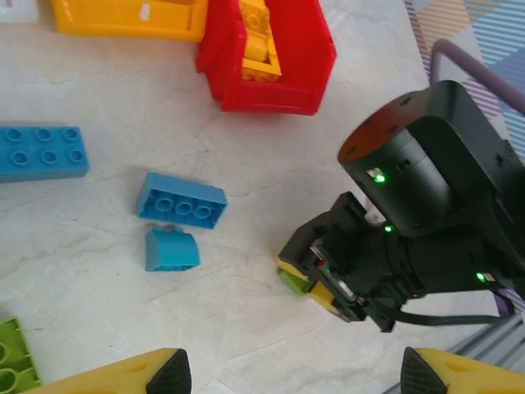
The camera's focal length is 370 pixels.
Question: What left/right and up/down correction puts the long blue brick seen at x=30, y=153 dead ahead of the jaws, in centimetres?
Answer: Left 17.1 cm, up 1.1 cm

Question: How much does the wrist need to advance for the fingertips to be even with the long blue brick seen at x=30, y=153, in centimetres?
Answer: 16.9 cm

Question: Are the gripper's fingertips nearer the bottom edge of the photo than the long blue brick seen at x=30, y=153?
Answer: Yes

